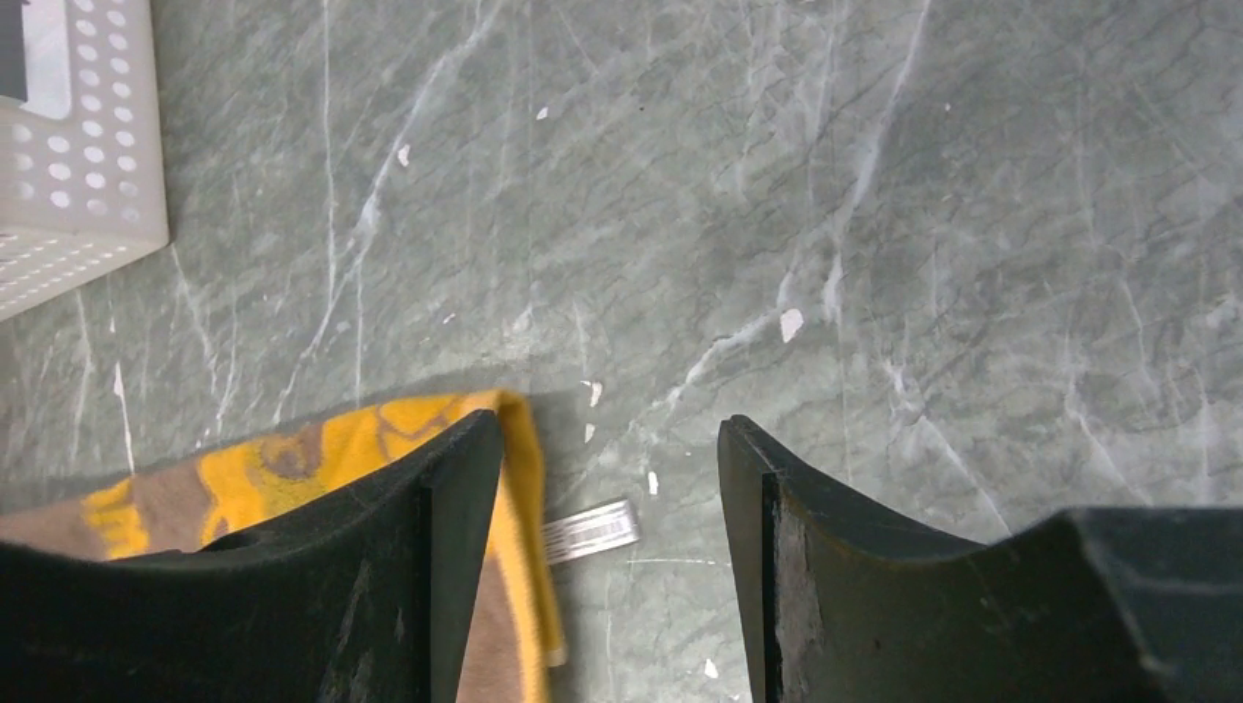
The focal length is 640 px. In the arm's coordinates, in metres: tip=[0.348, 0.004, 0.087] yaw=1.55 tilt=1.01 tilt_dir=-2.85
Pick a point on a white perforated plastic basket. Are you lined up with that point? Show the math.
White perforated plastic basket: at (84, 218)
Where the gripper would land if lowered straight down: (721, 416)
Error right in the image ≈ -0.330 m
Error up in the image ≈ 0.099 m
Image right, in the arm's axes = (cos(yaw), sin(yaw)) = (cos(1.55), sin(1.55)) = (0.021, 1.000)
Image up, in the arm's axes = (-sin(yaw), cos(yaw)) = (-1.000, 0.021)
Move = error right × image right + error up × image up = -0.330 × (0.021, 1.000) + 0.099 × (-1.000, 0.021) = (-0.106, -0.328) m
New position = tip + move = (0.348, 0.004) + (-0.106, -0.328) = (0.242, -0.324) m
Length of the move = √((-0.106)² + (-0.328)²) = 0.345 m
Lined up (within 0.02 m)? 0.345 ≥ 0.02, so no
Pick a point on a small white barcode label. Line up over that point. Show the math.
Small white barcode label: at (597, 530)
Where the gripper would land if lowered straight down: (721, 416)
Error right in the image ≈ -0.050 m
Error up in the image ≈ -0.044 m
Image right, in the arm's axes = (cos(yaw), sin(yaw)) = (cos(1.55), sin(1.55)) = (0.021, 1.000)
Image up, in the arm's axes = (-sin(yaw), cos(yaw)) = (-1.000, 0.021)
Move = error right × image right + error up × image up = -0.050 × (0.021, 1.000) + (-0.044) × (-1.000, 0.021) = (0.043, -0.051) m
New position = tip + move = (0.348, 0.004) + (0.043, -0.051) = (0.391, -0.047) m
Length of the move = √(0.043² + (-0.051)²) = 0.067 m
Lined up before the move (within 0.02 m)? 0.067 ≥ 0.02, so no
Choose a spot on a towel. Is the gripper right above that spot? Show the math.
Towel: at (175, 508)
Where the gripper would land if lowered straight down: (721, 416)
Error right in the image ≈ -0.306 m
Error up in the image ≈ -0.055 m
Image right, in the arm's axes = (cos(yaw), sin(yaw)) = (cos(1.55), sin(1.55)) = (0.021, 1.000)
Image up, in the arm's axes = (-sin(yaw), cos(yaw)) = (-1.000, 0.021)
Move = error right × image right + error up × image up = -0.306 × (0.021, 1.000) + (-0.055) × (-1.000, 0.021) = (0.049, -0.307) m
New position = tip + move = (0.348, 0.004) + (0.049, -0.307) = (0.397, -0.303) m
Length of the move = √(0.049² + (-0.307)²) = 0.311 m
Lined up (within 0.02 m)? 0.311 ≥ 0.02, so no
